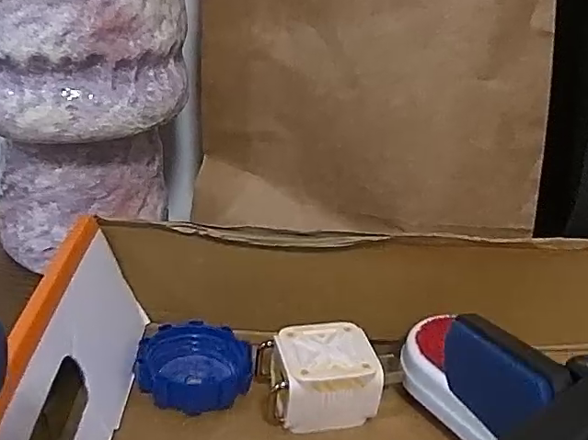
**Question:** Suppose the blue lid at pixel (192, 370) gets bumped rightward in the photo. Does that move it toward the centre?
Options: no | yes
**Answer:** yes

**Question:** Starting from the centre of the picture, which direction leads toward the blue lid, right or left?
Options: left | right
**Answer:** left

